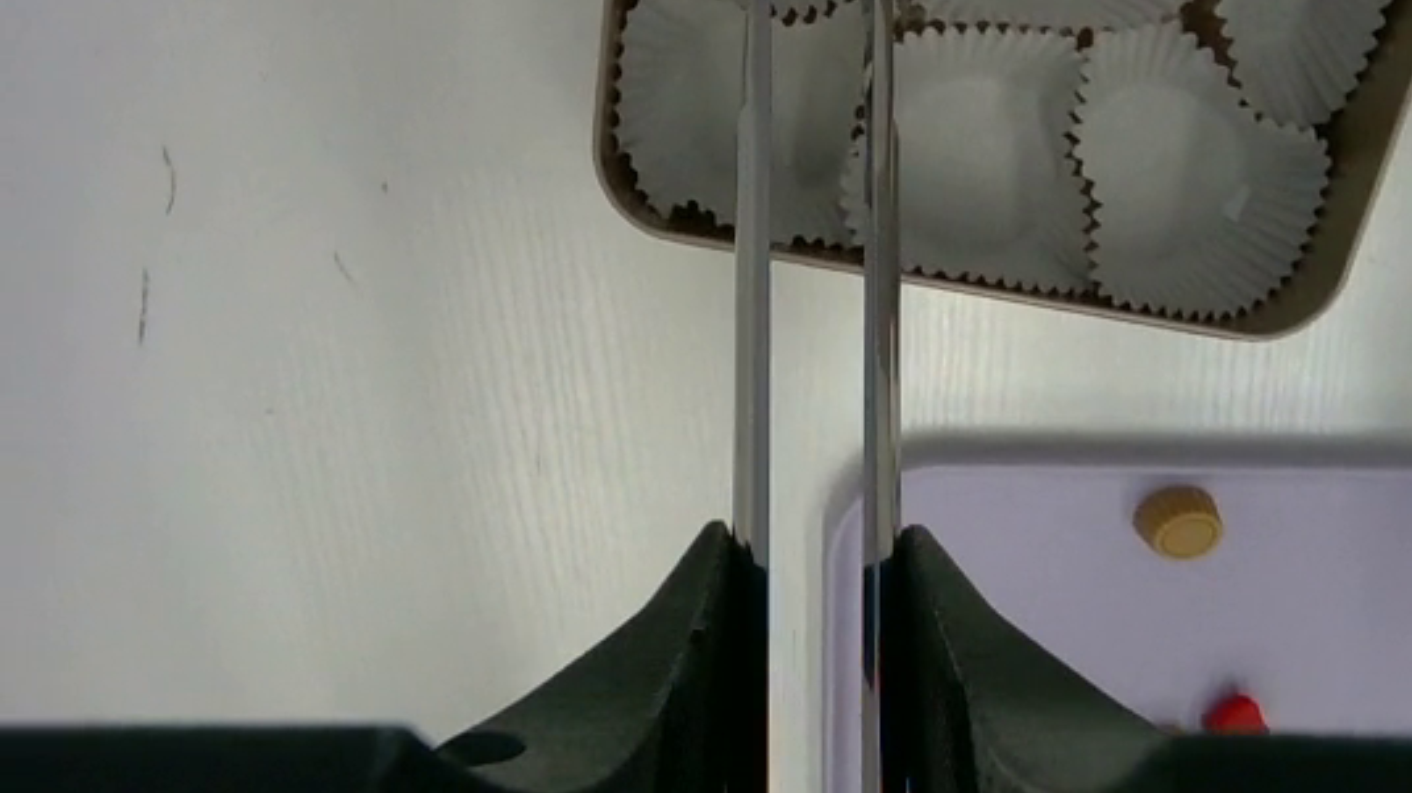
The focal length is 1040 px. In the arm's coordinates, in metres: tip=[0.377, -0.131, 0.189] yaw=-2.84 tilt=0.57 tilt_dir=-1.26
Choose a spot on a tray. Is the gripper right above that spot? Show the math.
Tray: at (1397, 591)
Going straight down, the gripper lands at: (827, 314)
Gap right in the picture ≈ 0.187 m
Gap up in the picture ≈ -0.092 m
Picture right, in the arm's axes = (cos(yaw), sin(yaw)) = (cos(-2.84), sin(-2.84)) = (-0.955, -0.297)
Picture up, in the arm's axes = (-sin(yaw), cos(yaw)) = (0.297, -0.955)
Move = gap right · picture right + gap up · picture up = 0.187 · (-0.955, -0.297) + (-0.092) · (0.297, -0.955) = (-0.206, 0.032) m
Goal = tip + move = (0.377, -0.131) + (-0.206, 0.032) = (0.171, -0.099) m
Distance to move = √((-0.206)² + 0.032²) = 0.208 m
Lined up (within 0.02 m)? 0.208 ≥ 0.02, so no
